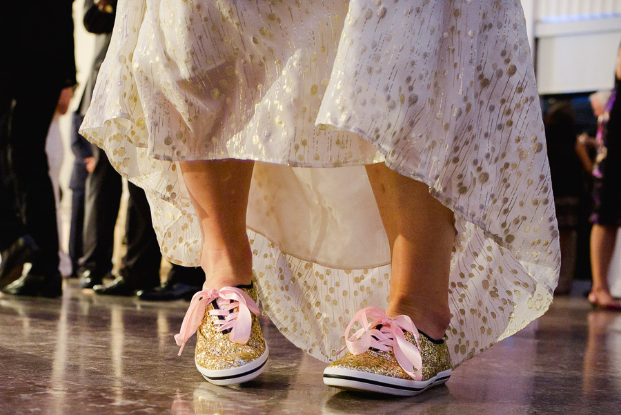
Of the pair the spot at pixel (408, 217) and the black dress shoe located at (169, 293), the one farther out is the black dress shoe located at (169, 293).
From the lens, the gold glitter sneaker located at (388, 357) is about 1.7 metres away.
The range from the camera to the spot at pixel (280, 90) is 1.7 metres.
The range from the camera to the spot at pixel (237, 81) is 1.8 metres.
Seen from the camera, the pink shoelace bow located at (225, 306) lies at a depth of 1.8 metres.
